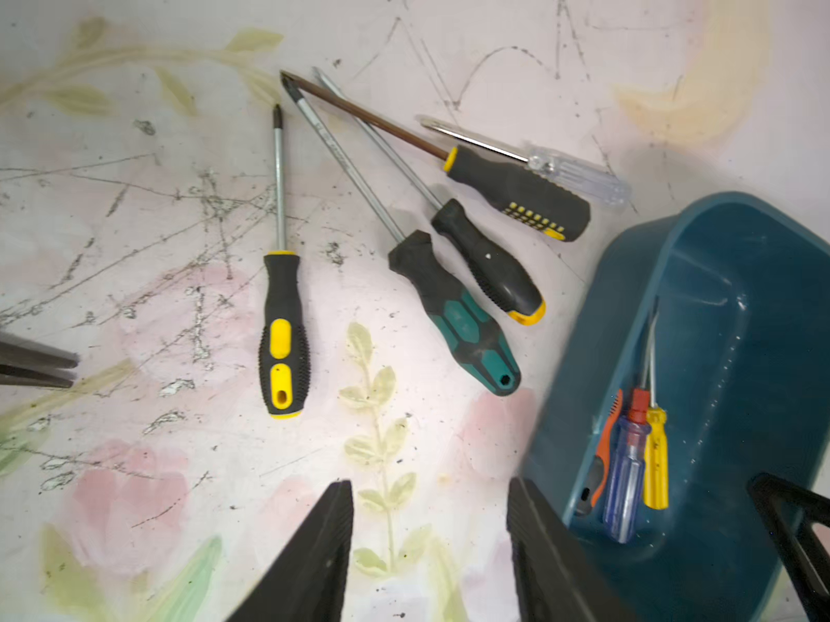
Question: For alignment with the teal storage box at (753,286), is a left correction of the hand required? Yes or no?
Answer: No

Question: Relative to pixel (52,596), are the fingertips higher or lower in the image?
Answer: Higher

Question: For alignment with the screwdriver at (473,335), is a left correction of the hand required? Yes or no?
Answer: No

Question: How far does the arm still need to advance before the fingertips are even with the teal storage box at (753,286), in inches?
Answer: 6.6 in

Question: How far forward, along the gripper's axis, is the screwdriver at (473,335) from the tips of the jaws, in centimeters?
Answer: 10.5 cm

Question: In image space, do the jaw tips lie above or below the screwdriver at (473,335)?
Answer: Below

